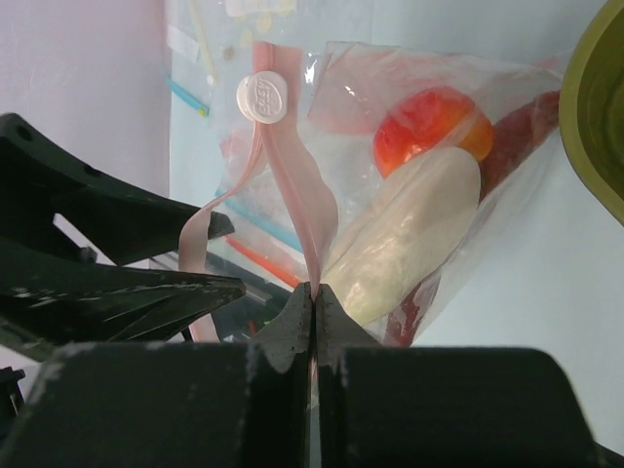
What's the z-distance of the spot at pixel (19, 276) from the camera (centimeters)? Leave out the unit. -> 14.5
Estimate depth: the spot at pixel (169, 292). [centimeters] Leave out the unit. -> 18.8
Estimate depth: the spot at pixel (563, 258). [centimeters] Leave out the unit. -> 37.3
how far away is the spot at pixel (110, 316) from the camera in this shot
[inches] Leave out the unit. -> 7.1
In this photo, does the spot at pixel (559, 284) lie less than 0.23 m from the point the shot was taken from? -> No.
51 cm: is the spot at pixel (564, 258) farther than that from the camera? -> No.
